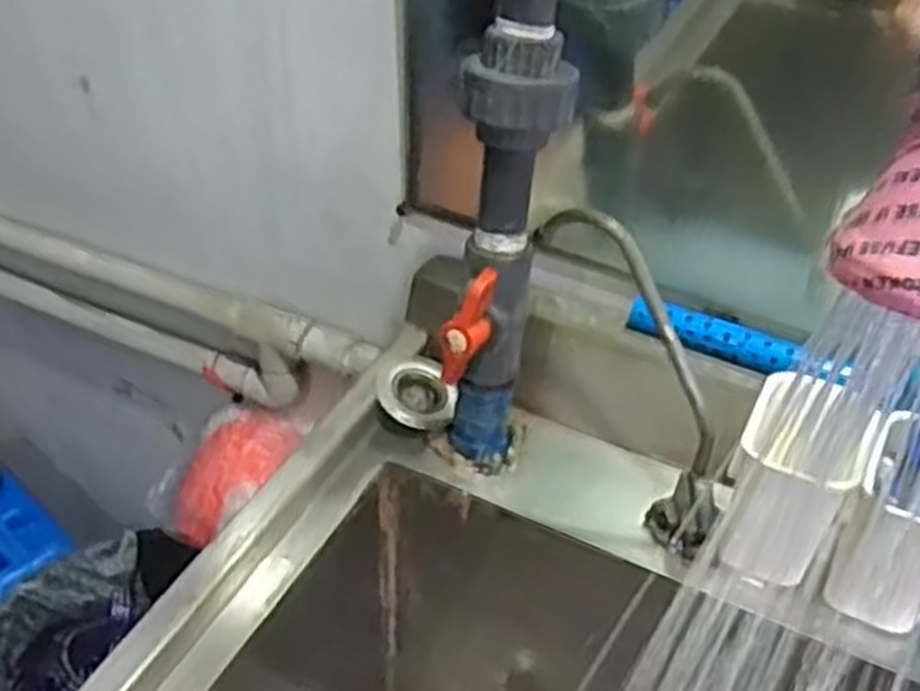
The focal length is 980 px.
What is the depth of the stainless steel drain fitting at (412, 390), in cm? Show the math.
Opposite edges: (375, 396), (458, 396)
True size ≈ 6.4 cm
Size in pixels = 458 - 375 = 83 px
Depth = focal length × true size / size in pixels = 980 × 6.4 / 83 = 75.6 cm
